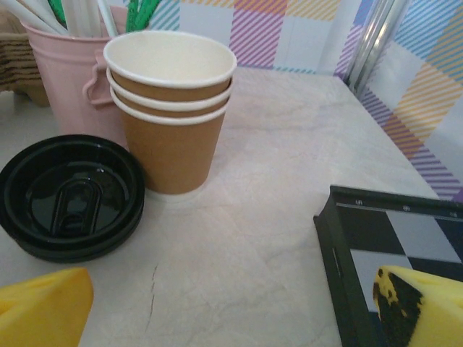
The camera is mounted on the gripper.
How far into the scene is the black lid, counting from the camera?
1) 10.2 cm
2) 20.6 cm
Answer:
2)
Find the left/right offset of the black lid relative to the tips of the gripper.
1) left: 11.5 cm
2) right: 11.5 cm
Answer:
1)
